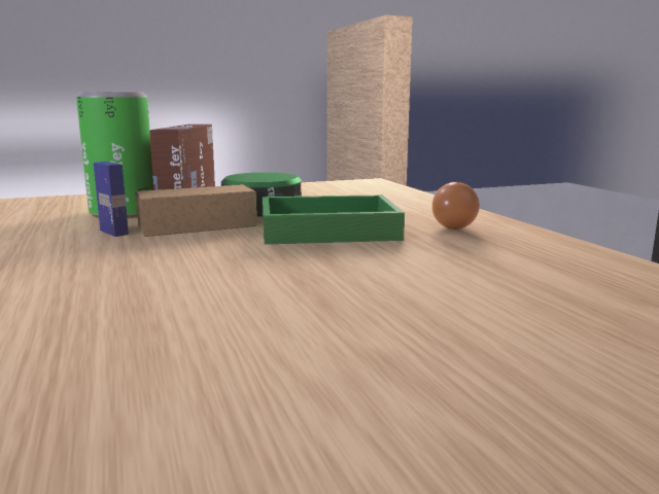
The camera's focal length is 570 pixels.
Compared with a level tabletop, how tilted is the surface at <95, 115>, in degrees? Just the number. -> 90
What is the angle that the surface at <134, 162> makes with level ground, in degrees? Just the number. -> 90
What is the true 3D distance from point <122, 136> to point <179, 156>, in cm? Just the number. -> 6
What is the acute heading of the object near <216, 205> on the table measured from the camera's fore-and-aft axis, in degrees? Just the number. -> 66
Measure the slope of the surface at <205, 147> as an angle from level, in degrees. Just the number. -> 90
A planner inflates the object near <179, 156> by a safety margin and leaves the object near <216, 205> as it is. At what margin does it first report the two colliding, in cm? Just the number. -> 2
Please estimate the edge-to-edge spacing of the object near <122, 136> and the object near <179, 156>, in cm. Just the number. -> 1
